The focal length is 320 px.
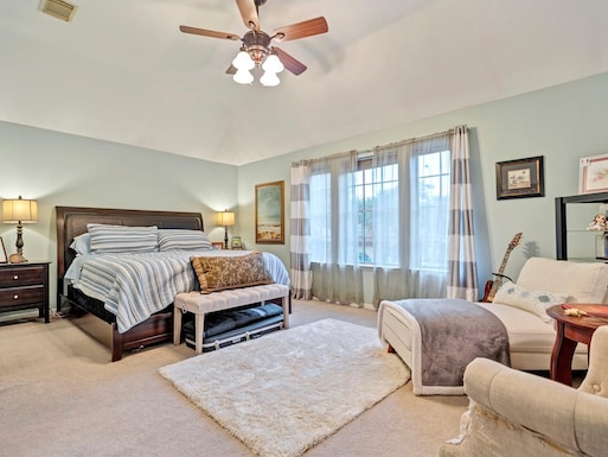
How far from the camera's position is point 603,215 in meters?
2.67

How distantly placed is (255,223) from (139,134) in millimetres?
2421

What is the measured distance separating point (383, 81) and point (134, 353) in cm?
376

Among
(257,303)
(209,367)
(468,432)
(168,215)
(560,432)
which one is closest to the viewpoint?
(560,432)

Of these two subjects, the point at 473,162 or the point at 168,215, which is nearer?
the point at 473,162

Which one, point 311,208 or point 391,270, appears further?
point 311,208

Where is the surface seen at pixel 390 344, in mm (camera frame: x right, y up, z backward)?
(741, -996, -2714)

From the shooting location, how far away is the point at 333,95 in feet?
13.3

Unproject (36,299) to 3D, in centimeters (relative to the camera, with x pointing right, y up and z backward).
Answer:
(-314, -84, -373)

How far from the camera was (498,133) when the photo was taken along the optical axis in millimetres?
3415

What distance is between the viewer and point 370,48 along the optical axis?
3.29 m

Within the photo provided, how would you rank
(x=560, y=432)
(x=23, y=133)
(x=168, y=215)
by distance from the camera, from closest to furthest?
(x=560, y=432), (x=23, y=133), (x=168, y=215)

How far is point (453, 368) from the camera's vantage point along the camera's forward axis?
6.83 feet

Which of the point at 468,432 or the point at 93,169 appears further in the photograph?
the point at 93,169

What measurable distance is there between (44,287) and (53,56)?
2.62 meters

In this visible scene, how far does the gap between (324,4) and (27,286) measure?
171 inches

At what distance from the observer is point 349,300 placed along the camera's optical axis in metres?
4.63

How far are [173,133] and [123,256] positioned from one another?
2.44 meters

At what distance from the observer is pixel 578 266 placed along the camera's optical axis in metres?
2.35

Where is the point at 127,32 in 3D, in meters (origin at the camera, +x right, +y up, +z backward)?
(-1.73, 1.91, -3.13)

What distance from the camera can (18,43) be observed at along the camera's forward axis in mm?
3238

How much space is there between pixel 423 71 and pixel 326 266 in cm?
288

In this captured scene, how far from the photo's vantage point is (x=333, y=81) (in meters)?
3.86
